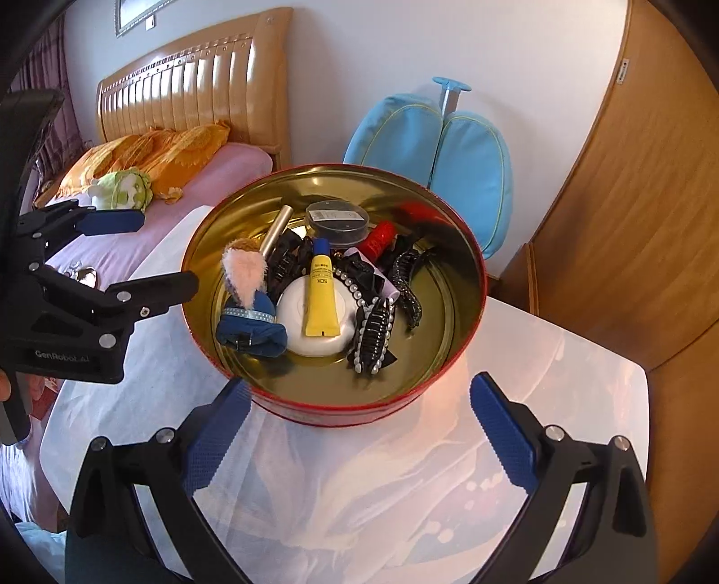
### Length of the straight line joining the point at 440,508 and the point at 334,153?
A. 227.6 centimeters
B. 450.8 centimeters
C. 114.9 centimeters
C

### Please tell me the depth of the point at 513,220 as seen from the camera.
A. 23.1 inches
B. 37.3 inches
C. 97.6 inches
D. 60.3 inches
B

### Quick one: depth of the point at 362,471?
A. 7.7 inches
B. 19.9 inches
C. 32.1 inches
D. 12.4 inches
A

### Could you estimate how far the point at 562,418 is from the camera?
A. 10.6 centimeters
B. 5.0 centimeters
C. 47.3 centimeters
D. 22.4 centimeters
D

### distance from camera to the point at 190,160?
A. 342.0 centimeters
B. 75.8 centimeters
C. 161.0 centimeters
B

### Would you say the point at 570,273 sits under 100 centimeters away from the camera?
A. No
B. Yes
B

